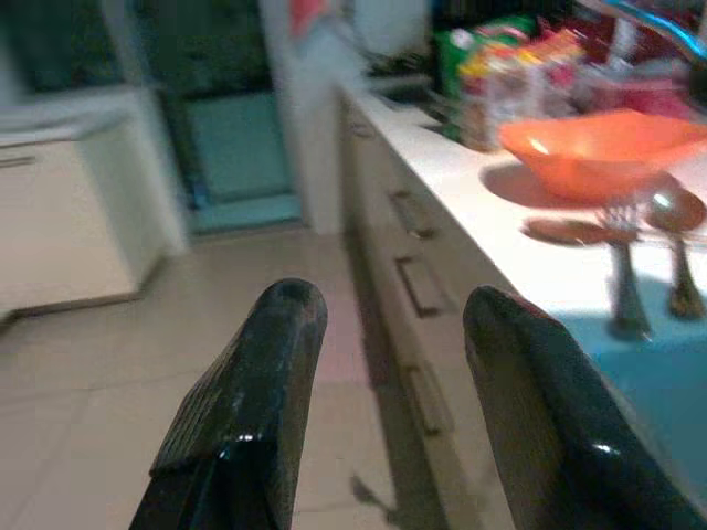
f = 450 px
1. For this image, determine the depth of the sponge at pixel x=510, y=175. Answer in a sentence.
I don't see a sponge.
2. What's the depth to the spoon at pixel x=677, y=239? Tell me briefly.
Estimated at 32.8 cm.
